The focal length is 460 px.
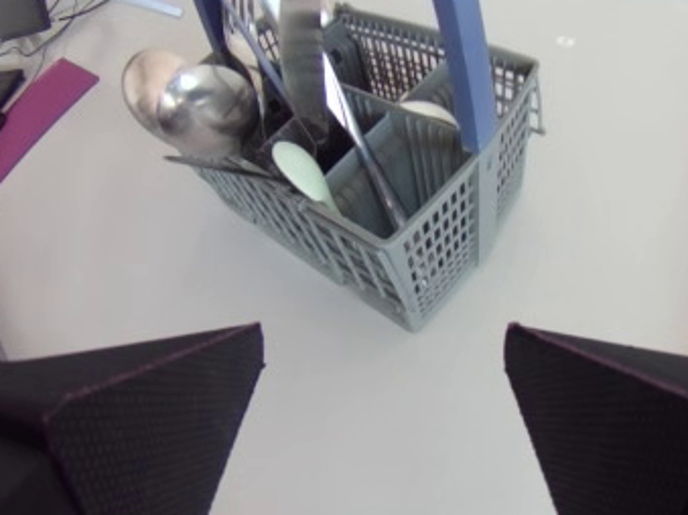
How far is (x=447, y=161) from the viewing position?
232mm

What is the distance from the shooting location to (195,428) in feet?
0.253

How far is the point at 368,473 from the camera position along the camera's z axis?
0.256 m

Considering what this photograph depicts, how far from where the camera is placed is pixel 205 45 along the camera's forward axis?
0.564 metres

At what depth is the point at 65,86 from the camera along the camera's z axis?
637 mm

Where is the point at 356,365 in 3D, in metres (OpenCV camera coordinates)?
(0.007, 0.070, 0.293)

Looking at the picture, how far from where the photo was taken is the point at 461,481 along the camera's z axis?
240mm

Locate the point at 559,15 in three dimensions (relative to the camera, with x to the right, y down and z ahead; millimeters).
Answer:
(242, -275, 432)

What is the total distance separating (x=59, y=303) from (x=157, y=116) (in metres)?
0.296

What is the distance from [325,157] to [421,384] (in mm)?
148

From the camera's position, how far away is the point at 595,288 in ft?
0.900

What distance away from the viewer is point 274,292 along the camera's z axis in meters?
0.336

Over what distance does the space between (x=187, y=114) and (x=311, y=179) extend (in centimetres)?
6.5

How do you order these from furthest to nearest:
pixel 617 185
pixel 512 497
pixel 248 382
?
pixel 617 185 > pixel 512 497 > pixel 248 382

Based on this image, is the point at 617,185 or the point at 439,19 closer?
the point at 439,19

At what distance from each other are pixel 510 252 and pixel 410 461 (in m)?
0.155

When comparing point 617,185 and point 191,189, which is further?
point 191,189

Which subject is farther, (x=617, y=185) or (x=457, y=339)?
(x=617, y=185)

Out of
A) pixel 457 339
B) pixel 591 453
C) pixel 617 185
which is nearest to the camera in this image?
pixel 591 453

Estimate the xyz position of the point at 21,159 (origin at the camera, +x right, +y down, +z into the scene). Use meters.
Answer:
(-0.492, -0.133, 0.561)

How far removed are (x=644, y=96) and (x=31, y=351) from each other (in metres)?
0.635

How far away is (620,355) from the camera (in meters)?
0.065

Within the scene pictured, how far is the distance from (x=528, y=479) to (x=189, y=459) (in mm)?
222
